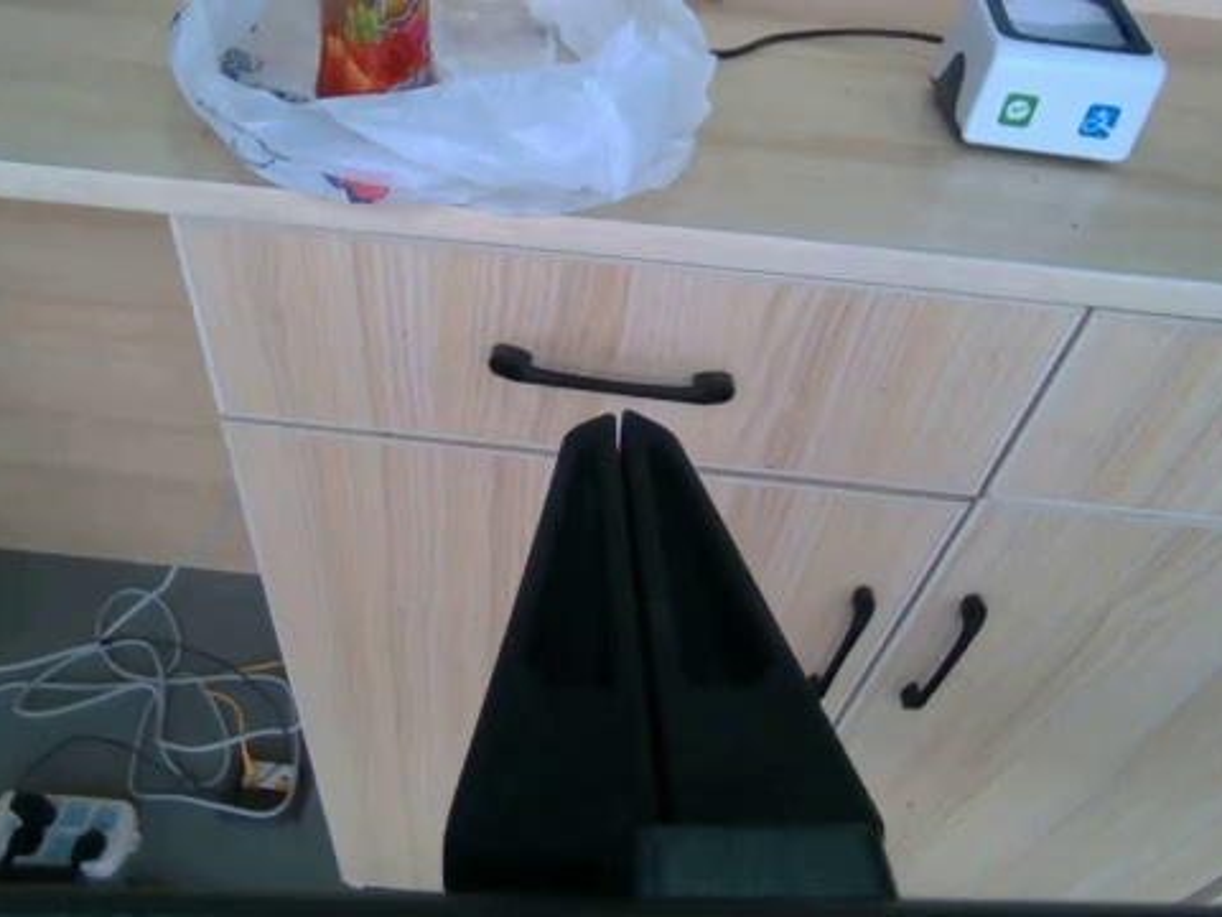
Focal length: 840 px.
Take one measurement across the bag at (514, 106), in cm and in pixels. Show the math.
Real span ≈ 22.0 cm
Edges: (194, 106), (709, 106)
Apparent span = 709 - 194 = 515 px
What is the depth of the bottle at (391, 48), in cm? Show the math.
Real span ≈ 4.8 cm
Edges: (324, 48), (428, 48)
Apparent span = 428 - 324 = 104 px
Depth = focal length * real span / apparent span = 840 * 4.8 / 104 = 38.8 cm
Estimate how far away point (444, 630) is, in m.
0.617
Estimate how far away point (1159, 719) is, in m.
0.641
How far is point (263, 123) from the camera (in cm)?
33.7
